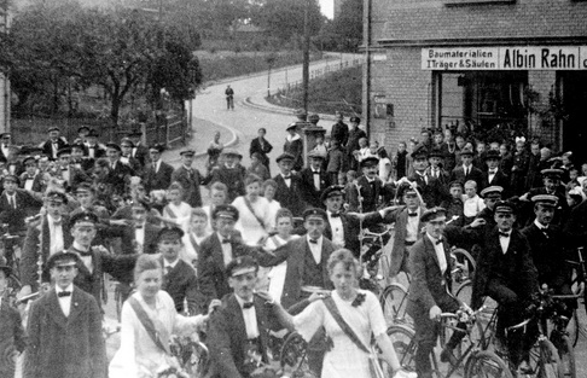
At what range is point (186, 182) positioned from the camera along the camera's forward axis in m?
15.0

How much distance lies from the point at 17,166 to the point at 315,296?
334 inches

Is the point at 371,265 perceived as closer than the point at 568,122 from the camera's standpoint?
Yes

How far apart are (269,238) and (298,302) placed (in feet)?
6.81

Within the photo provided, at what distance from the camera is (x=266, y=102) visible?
2373 inches

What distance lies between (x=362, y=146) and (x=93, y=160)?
279 inches

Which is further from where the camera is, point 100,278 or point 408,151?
point 408,151

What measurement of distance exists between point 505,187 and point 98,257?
8755 mm

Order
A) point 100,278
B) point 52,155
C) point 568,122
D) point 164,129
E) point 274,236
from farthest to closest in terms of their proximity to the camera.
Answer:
point 164,129
point 568,122
point 52,155
point 274,236
point 100,278

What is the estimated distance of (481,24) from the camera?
23465 mm

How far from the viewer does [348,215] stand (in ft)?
41.9

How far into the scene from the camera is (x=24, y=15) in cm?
4176

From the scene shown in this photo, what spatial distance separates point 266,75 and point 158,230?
6615cm

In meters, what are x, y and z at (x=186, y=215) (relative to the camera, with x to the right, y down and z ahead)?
(-1.39, 0.34, 12.53)

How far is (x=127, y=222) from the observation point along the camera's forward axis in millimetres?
11929

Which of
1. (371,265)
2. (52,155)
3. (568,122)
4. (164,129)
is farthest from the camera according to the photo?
(164,129)

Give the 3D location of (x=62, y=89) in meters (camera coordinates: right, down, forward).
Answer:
(-10.64, -4.56, 44.26)

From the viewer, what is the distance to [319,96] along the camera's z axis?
59.3 m

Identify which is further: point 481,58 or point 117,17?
point 117,17

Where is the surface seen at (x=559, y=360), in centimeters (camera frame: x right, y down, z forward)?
(244, 158, 904)

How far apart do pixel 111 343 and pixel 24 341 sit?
2619 millimetres

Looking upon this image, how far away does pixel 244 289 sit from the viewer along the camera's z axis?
7.20 meters

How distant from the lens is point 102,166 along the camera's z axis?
1611 centimetres
